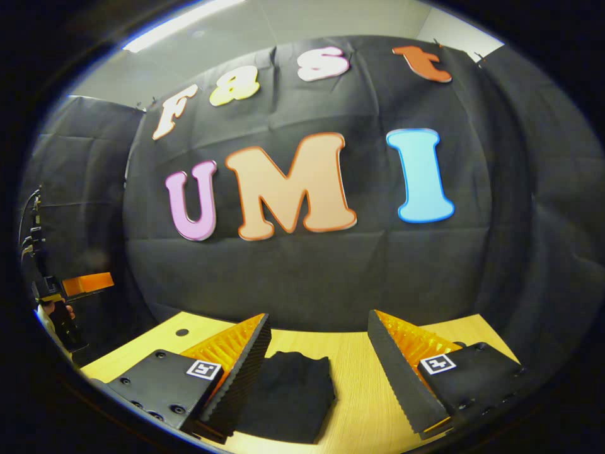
Estimate how far the black cloth wall at x=318, y=271 lies from the point at x=246, y=97 in the physical scene. Give it in inches. Number only. 26.2
Judge whether the black cloth wall at x=318, y=271 lies more than 9 in away from the camera. Yep
Find the distance between the point at x=246, y=97 and the camera. Give it in inches. Number only. 21.5
Please tell me the depth of the point at x=307, y=328 as seen from the camera. Give it in inches. Number only. 22.3
How far does the point at x=194, y=177 sit from the point at x=411, y=357? Give it in inches. Number only. 28.1
hey which is further back, the point at x=408, y=300 or the point at x=411, y=357 point at x=408, y=300
Estimate the distance from the camera to the point at x=392, y=280. Give it in inches. Number only. 19.8
